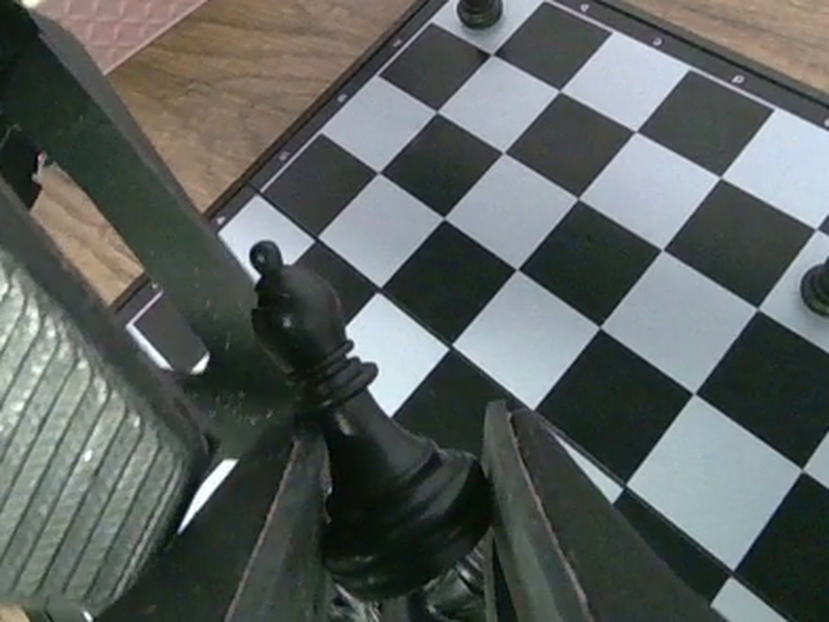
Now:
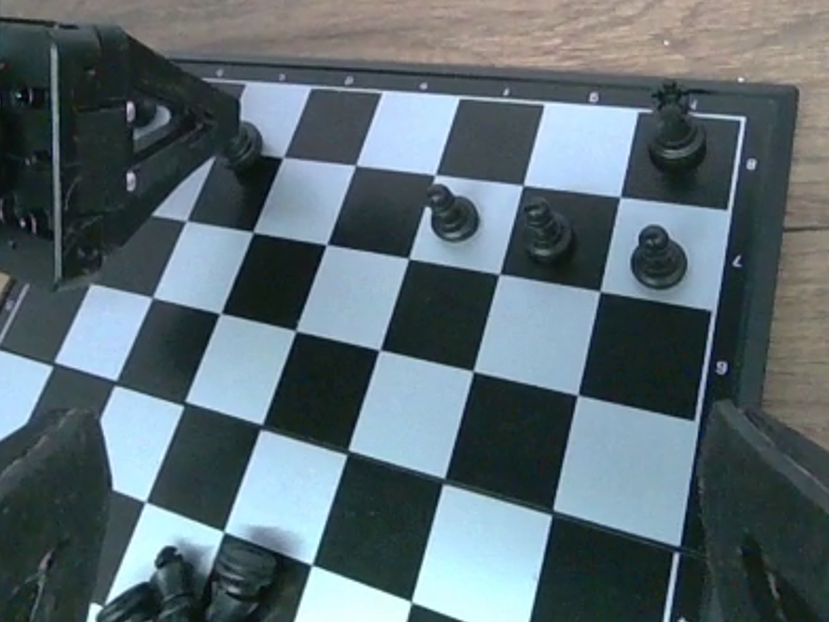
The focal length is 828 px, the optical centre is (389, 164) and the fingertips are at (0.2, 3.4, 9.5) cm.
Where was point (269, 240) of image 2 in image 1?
[595, 215]
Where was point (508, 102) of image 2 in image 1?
out of view
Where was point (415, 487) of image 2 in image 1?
[695, 562]
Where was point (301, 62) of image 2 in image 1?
[680, 33]
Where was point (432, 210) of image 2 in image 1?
[815, 272]
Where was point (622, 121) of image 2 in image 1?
out of view
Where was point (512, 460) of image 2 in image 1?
[823, 591]
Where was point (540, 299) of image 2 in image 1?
out of view
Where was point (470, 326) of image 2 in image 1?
[812, 418]
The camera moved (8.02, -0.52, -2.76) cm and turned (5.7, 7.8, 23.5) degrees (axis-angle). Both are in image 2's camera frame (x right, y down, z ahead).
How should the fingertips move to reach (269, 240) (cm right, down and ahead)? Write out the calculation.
In image 1: (595, 215)
Lens distortion: small
Without the rotation = (595, 215) rotated by (-5.7, -7.8, -23.5) degrees = (502, 231)
Parallax in x = 502 − 269 = 233 px
Pixels from centre = 502 − 389 = 113 px
Depth = (focal length × move right − pixels from centre × move ahead) / parallax = (828 × 8.02 − 113 × (-2.76)) / 233 = (6640.56 − (-311.88)) / 233 = 6952.44 / 233 = 29.8 cm
Right of the camera = (x − centre x) × depth / focal length = (269 − 389) × 29.8 / 828 = -4.3 cm
Down from the camera = (y − centre y) × depth / focal length = (240 − 164) × 29.8 / 828 = 2.7 cm
Offset = (right, down, depth) − fingertips = (-4.3, 2.7, 29.8) − (0.2, 3.4, 9.5) = (-4.5, -0.7, 20.3) cm
If I closed now, would that point be between the fingertips? no
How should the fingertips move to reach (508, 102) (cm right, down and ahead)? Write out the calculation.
In image 1: out of view, so can't triangulate
Depth by eye ≈ 29.0 cm
Right of the camera = (x − centre x) × depth / focal length = (508 − 389) × 29.0 / 828 = 4.2 cm
Down from the camera = (y − centre y) × depth / focal length = (102 − 164) × 29.0 / 828 = -2.2 cm
Offset = (right, down, depth) − fingertips = (4.2, -2.2, 29.0) − (0.2, 3.4, 9.5) = (4.0, -5.6, 19.5) cm
If I closed now, would that point be between the fingertips? no
